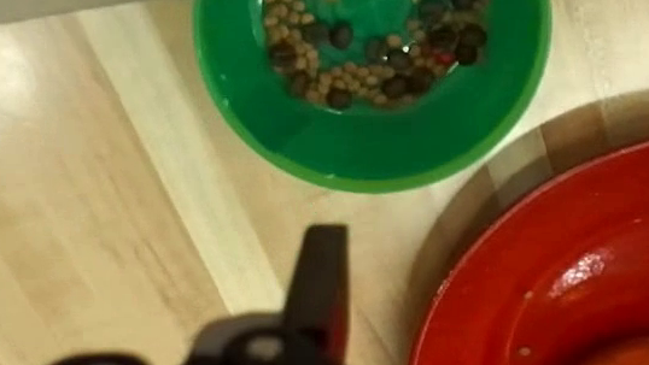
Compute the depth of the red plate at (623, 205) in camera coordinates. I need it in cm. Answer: Maybe 36.7 cm.
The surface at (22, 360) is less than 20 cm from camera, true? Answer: no
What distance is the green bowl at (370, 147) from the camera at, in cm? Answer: Depth: 34.0 cm.
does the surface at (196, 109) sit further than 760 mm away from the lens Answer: no
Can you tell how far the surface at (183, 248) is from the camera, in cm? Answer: It's about 39.9 cm away.
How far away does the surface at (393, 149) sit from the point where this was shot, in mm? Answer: 339 mm from the camera.
